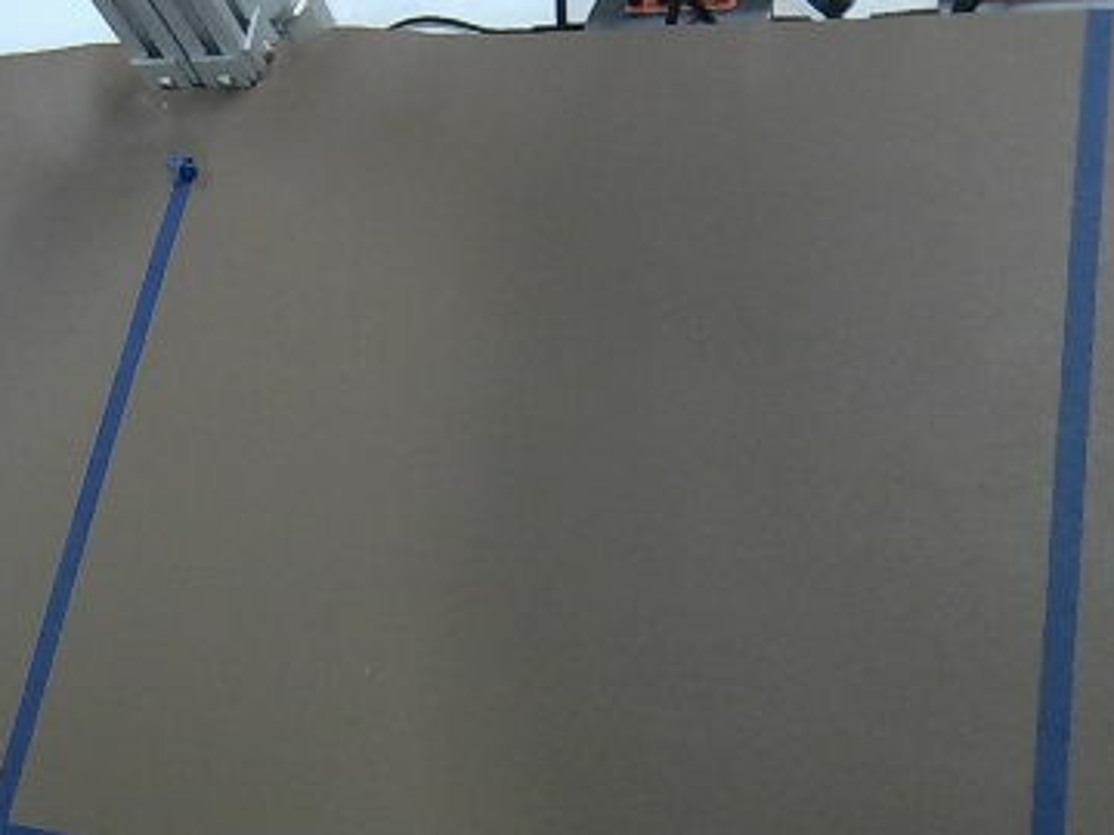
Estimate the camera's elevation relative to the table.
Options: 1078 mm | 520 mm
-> 520 mm
